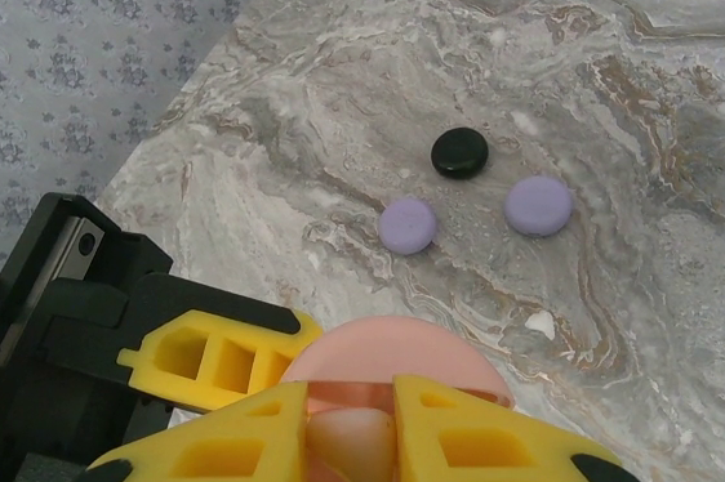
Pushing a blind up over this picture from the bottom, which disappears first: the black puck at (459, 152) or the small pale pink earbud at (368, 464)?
The small pale pink earbud
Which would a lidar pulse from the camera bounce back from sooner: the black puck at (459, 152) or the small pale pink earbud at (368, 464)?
The small pale pink earbud
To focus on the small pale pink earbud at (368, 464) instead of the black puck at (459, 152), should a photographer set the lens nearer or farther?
Nearer
